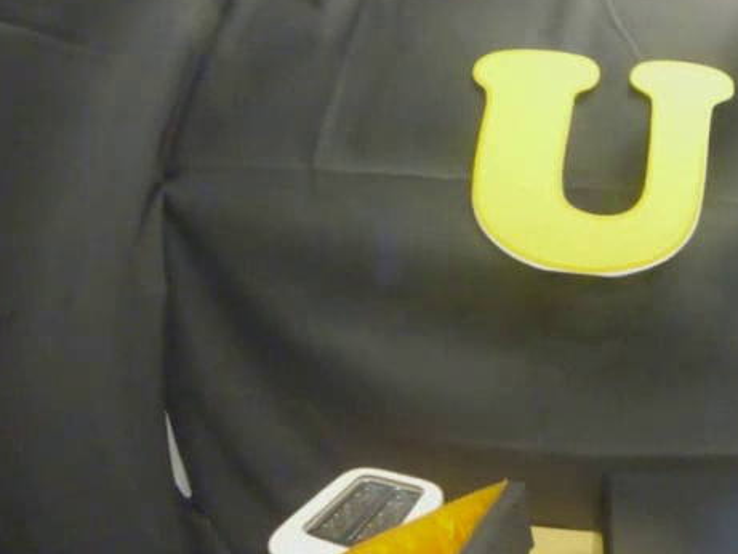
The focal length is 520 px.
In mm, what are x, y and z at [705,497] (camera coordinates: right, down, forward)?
(323, 281, 412)

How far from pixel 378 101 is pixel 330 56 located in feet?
0.43

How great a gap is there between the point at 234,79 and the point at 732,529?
97.1 centimetres

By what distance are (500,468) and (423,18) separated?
2.446 ft

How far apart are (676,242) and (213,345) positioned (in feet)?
2.41

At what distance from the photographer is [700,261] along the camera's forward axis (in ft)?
1.77

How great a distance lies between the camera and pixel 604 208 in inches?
23.49

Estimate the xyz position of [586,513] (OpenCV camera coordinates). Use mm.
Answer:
(277, 401, 633)

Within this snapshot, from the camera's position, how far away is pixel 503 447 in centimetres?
66.7

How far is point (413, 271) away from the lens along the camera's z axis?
69.0cm

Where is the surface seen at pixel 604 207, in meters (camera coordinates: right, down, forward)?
(0.297, -0.103, 0.596)

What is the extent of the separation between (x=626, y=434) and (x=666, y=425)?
57mm

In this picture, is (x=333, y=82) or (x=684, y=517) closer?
(x=684, y=517)

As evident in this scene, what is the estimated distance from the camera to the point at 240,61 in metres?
0.80

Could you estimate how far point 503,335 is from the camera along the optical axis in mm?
650

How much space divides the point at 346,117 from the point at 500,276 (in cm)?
34.2

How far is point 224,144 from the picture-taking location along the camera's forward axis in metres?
0.80

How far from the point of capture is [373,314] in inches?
28.23

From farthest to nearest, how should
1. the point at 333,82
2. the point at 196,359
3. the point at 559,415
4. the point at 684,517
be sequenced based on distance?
the point at 196,359 → the point at 333,82 → the point at 559,415 → the point at 684,517

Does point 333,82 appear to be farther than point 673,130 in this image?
Yes

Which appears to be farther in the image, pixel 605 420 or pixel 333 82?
pixel 333 82

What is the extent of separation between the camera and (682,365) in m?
0.56

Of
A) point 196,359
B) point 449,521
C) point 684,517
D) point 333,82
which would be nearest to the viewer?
point 449,521
